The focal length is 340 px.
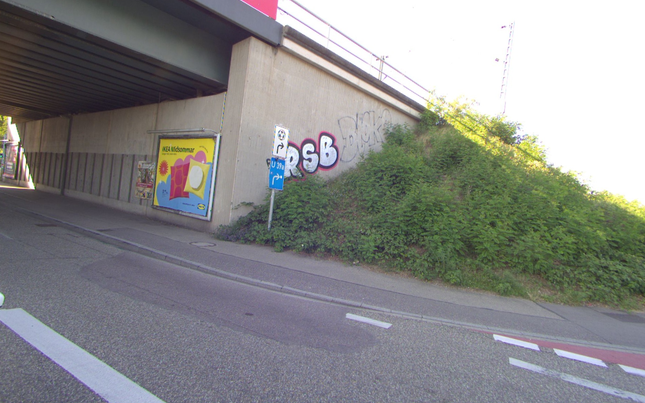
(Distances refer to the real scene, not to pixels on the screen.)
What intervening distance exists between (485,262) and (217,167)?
27.3 feet

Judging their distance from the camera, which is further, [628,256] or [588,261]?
[628,256]

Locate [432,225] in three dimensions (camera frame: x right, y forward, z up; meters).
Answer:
(2.75, 8.44, -0.58)

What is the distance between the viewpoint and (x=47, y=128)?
22.0m

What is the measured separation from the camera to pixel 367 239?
830 cm

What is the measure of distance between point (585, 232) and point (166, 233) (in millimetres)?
11471

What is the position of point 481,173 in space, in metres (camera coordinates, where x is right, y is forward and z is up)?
(4.95, 10.53, 0.83)

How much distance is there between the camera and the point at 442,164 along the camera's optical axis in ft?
41.9

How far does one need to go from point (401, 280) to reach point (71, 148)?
2032 cm

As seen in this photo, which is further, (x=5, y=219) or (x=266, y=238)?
(x=5, y=219)

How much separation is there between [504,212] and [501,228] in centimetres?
60

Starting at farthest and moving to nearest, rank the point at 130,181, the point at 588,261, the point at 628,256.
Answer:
the point at 130,181 > the point at 628,256 > the point at 588,261

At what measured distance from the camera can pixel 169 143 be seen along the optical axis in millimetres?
12723

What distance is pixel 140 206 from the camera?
14.0 metres

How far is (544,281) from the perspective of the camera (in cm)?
803

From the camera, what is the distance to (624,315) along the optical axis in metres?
6.95

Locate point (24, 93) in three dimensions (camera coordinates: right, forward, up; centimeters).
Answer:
(-1531, 1753, 534)

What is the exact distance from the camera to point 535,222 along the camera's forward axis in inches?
351

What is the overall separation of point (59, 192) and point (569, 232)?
24.7 meters

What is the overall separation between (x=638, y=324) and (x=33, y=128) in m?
32.5

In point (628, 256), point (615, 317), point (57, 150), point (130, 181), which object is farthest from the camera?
point (57, 150)

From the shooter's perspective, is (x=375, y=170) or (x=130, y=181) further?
(x=130, y=181)

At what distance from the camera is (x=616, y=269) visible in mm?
7940
